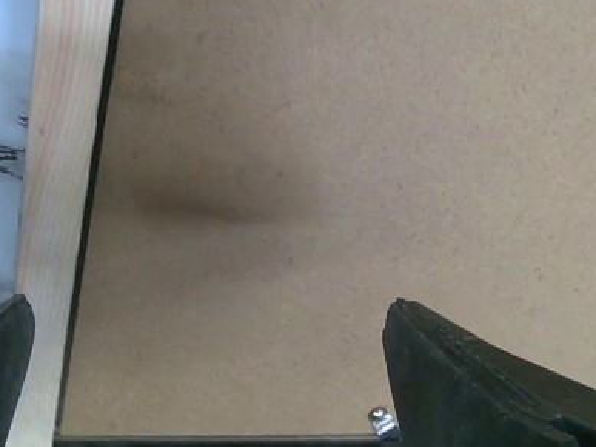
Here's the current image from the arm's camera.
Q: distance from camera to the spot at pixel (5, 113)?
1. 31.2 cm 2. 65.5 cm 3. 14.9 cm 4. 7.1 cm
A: 3.
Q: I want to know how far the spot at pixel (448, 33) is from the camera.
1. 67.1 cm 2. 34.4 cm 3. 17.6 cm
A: 3.
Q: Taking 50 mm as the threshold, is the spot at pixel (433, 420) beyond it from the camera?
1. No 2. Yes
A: 2.
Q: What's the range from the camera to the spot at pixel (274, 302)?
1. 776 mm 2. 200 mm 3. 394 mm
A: 2.
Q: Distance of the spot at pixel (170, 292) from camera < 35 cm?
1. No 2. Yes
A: 2.
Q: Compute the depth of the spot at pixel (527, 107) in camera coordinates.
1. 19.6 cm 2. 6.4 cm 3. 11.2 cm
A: 1.
